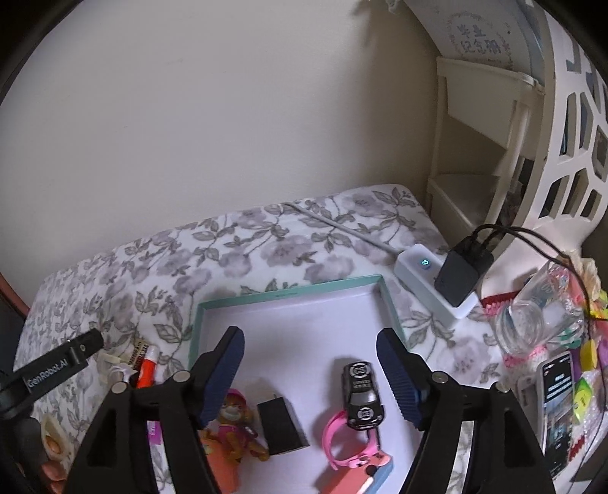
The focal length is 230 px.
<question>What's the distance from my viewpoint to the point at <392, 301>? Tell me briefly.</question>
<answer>I'd say 23.6 cm.</answer>
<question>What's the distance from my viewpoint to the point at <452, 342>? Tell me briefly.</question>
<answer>I'd say 22.2 cm.</answer>
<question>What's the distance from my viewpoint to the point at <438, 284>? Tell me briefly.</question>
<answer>I'd say 23.1 cm.</answer>
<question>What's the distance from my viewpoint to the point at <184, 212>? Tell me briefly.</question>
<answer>I'd say 42.5 cm.</answer>
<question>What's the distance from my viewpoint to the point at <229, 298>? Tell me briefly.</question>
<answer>I'd say 26.7 cm.</answer>
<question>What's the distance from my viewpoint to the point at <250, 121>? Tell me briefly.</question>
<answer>I'd say 33.4 cm.</answer>
